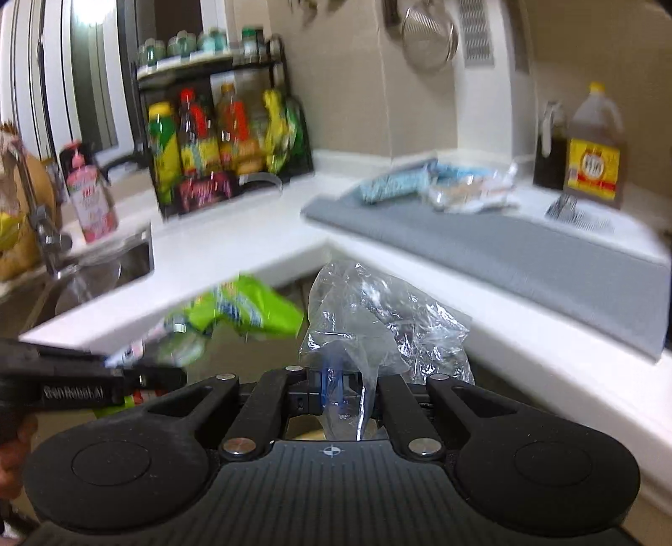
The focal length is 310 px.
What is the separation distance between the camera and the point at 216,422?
6.9 cm

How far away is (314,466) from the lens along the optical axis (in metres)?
0.05

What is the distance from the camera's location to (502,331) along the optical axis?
23.2cm

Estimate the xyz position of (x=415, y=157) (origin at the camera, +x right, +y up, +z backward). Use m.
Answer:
(0.171, 0.261, -0.616)

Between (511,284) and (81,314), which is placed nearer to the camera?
(511,284)

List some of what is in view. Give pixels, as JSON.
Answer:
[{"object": "crumpled clear wrapper", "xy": [378, 327]}]

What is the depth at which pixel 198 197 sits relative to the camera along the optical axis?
2.190 ft

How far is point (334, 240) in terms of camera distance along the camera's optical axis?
1.385 ft

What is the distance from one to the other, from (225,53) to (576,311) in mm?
851

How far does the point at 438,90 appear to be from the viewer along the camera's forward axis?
578mm

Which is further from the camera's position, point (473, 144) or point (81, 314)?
point (473, 144)

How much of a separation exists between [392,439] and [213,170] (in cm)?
74.9

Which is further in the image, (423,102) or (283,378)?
(423,102)

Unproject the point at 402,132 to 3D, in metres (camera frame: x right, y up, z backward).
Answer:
(0.139, 0.299, -0.577)

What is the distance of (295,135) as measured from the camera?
0.74m

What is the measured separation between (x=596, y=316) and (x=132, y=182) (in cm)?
102.2

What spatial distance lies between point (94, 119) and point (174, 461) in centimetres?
105.9

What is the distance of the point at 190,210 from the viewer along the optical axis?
66.2cm
